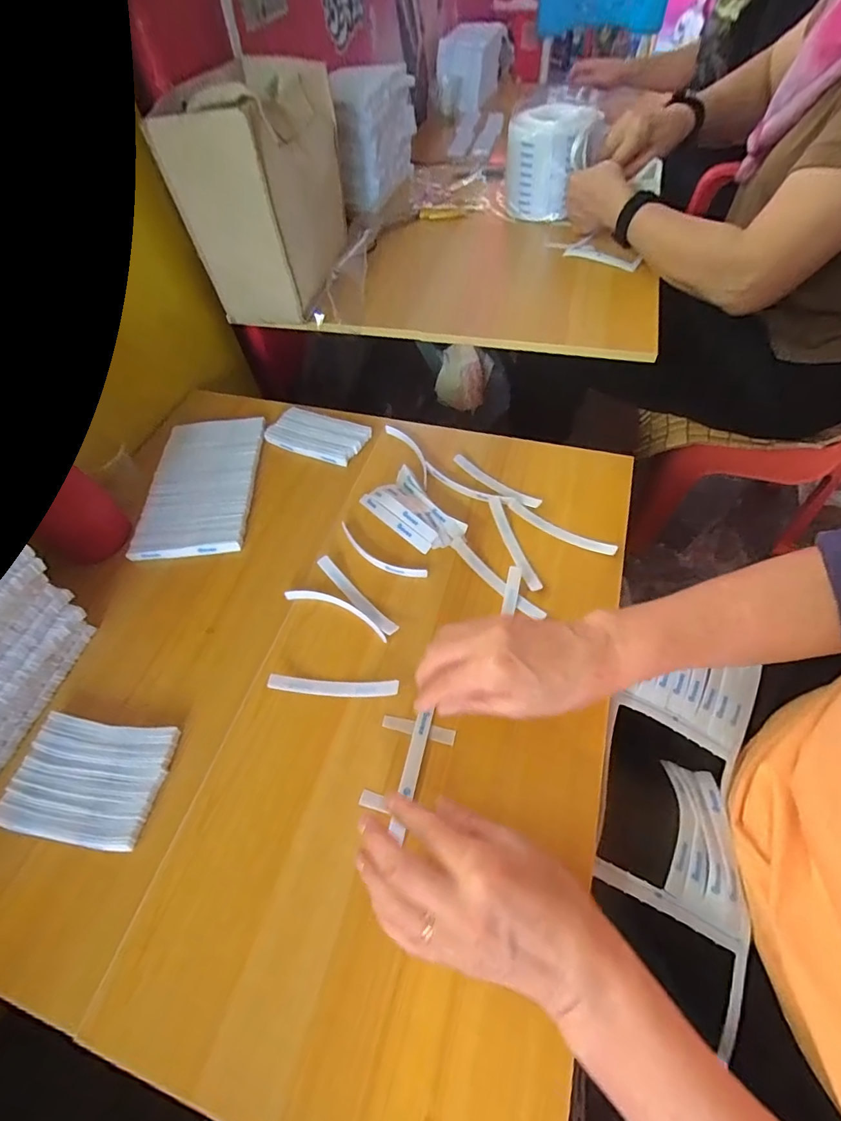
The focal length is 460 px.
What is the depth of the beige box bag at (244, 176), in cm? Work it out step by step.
Opposite edges: (244, 57), (244, 325)
Actual size ≈ 35.7 cm
Apparent size = 325 − 57 = 268 px
Depth = focal length × actual size ÷ apparent size = 460 × 35.7 ÷ 268 = 61.3 cm
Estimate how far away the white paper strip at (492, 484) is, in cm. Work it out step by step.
Opposite edges: (453, 460), (538, 507)
Actual size ≈ 10.8 cm
Apparent size = √((538 − 453)² + (507 − 460)²) = 97 px
Depth = focal length × actual size ÷ apparent size = 460 × 10.8 ÷ 97 = 51.2 cm
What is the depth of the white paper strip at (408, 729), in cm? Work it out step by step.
Opposite edges: (382, 721), (455, 739)
Actual size ≈ 6.1 cm
Apparent size = √((455 − 382)² + (739 − 721)²) = 75 px
Depth = focal length × actual size ÷ apparent size = 460 × 6.1 ÷ 75 = 37.4 cm
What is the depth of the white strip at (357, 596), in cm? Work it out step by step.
Opposite edges: (318, 559), (393, 633)
Actual size ≈ 10.2 cm
Apparent size = √((393 − 318)² + (633 − 559)²) = 105 px
Depth = focal length × actual size ÷ apparent size = 460 × 10.2 ÷ 105 = 44.7 cm
